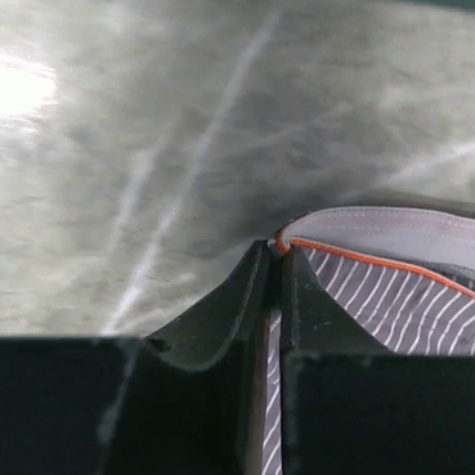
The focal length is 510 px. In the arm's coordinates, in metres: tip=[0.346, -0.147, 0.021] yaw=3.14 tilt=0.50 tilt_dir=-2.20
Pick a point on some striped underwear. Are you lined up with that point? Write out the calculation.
Striped underwear: pixel (435, 282)
Spot straight below the gripper: (272, 237)
Error right in the image ≈ 0.058 m
Error up in the image ≈ -0.026 m
Image right, in the arm's axes = (cos(yaw), sin(yaw)) = (cos(3.14), sin(3.14)) = (-1.000, 0.002)
Image up, in the arm's axes = (-sin(yaw), cos(yaw)) = (-0.002, -1.000)
Move = error right × image right + error up × image up = 0.058 × (-1.000, 0.002) + (-0.026) × (-0.002, -1.000) = (-0.058, 0.026) m
Target = tip + move = (0.346, -0.147) + (-0.058, 0.026) = (0.288, -0.121) m
Distance to move = √((-0.058)² + 0.026²) = 0.064 m
Lined up (within 0.02 m)? 0.064 ≥ 0.02, so no
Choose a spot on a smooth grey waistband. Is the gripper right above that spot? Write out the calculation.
Smooth grey waistband: pixel (412, 236)
Spot straight below the gripper: (272, 237)
Error right in the image ≈ 0.047 m
Error up in the image ≈ -0.006 m
Image right, in the arm's axes = (cos(yaw), sin(yaw)) = (cos(3.14), sin(3.14)) = (-1.000, 0.002)
Image up, in the arm's axes = (-sin(yaw), cos(yaw)) = (-0.002, -1.000)
Move = error right × image right + error up × image up = 0.047 × (-1.000, 0.002) + (-0.006) × (-0.002, -1.000) = (-0.047, 0.006) m
Target = tip + move = (0.346, -0.147) + (-0.047, 0.006) = (0.299, -0.141) m
Distance to move = √((-0.047)² + 0.006²) = 0.047 m
Lined up (within 0.02 m)? 0.047 ≥ 0.02, so no
